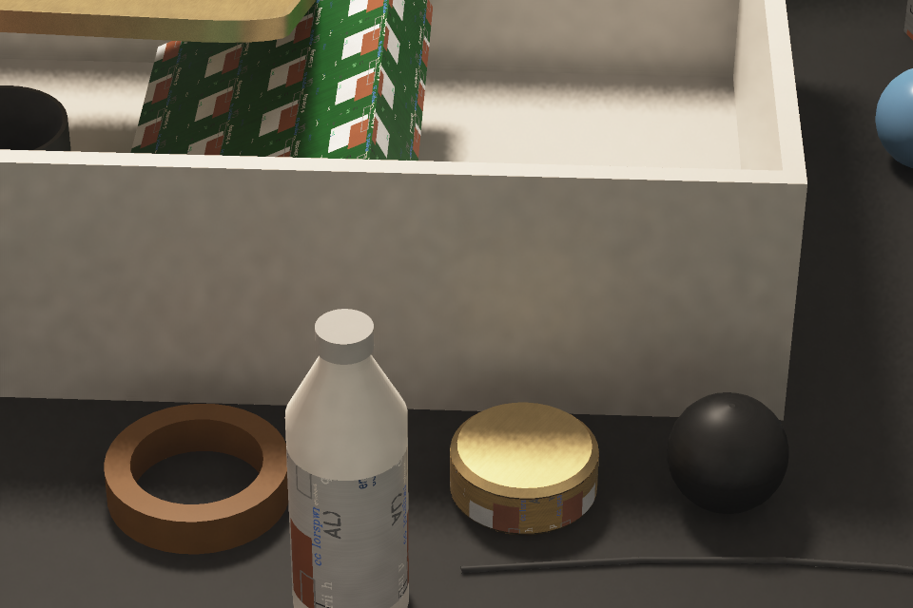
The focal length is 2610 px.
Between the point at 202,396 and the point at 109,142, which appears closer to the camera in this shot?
the point at 202,396

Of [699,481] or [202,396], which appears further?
[202,396]

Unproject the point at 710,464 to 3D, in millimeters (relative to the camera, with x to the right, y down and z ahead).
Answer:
(141, 89, 1453)

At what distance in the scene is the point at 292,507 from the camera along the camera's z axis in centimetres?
138.0

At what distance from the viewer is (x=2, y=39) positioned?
1.880m

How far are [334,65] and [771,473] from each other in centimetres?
40.6

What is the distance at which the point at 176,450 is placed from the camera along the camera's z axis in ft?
5.030

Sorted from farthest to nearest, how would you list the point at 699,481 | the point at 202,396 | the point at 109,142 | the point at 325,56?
the point at 109,142 → the point at 325,56 → the point at 202,396 → the point at 699,481

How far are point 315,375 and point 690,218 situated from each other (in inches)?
10.43

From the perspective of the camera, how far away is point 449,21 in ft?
6.089

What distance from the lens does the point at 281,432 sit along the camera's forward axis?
1552 millimetres

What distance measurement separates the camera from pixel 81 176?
4.856 ft

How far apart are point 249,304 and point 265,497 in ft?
0.411

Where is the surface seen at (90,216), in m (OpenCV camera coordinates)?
(-0.209, -0.050, 1.496)

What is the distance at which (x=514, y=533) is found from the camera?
1474mm

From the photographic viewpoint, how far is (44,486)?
1.511m

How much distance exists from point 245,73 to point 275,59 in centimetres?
2.2
